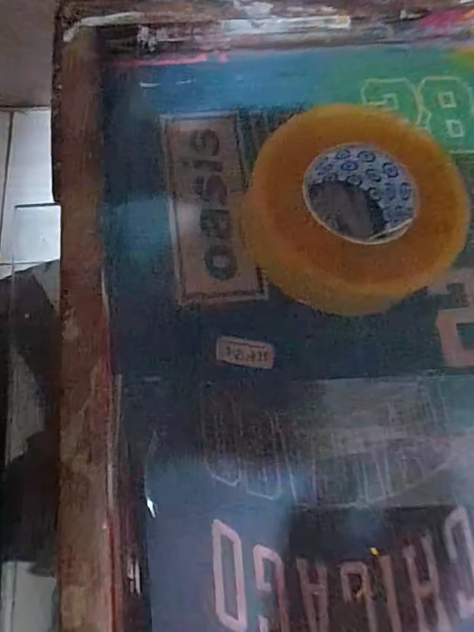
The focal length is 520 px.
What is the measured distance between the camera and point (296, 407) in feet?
1.213

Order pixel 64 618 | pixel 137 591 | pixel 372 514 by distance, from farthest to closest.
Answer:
pixel 372 514
pixel 137 591
pixel 64 618

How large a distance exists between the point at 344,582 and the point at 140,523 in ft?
0.418

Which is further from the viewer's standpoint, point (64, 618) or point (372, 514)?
point (372, 514)

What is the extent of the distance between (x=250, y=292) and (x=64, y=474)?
0.569 ft

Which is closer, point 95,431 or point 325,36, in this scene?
point 95,431

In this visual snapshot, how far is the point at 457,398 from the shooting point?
38.5 cm

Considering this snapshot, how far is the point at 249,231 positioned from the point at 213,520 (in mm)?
197

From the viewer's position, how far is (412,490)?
0.367 meters

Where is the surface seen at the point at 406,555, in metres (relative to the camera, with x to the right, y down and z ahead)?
(0.101, 0.142, 0.355)

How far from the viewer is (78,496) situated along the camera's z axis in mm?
296

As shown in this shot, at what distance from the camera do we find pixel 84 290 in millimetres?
329

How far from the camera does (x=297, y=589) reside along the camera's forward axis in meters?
0.341

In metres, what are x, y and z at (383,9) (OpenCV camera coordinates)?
(0.125, -0.262, 0.429)

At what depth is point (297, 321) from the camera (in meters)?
0.384

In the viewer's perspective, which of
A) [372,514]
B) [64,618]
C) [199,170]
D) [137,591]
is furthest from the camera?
[199,170]

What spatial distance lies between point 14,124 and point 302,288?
38.67 inches

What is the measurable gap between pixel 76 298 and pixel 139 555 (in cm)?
15.6

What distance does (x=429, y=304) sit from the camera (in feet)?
1.316

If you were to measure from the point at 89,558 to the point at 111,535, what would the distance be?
1.6 cm

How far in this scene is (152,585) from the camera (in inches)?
12.73

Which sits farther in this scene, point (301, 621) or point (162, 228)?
point (162, 228)

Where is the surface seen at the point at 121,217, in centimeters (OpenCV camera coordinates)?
(-8.6, -7.4, 37.8)
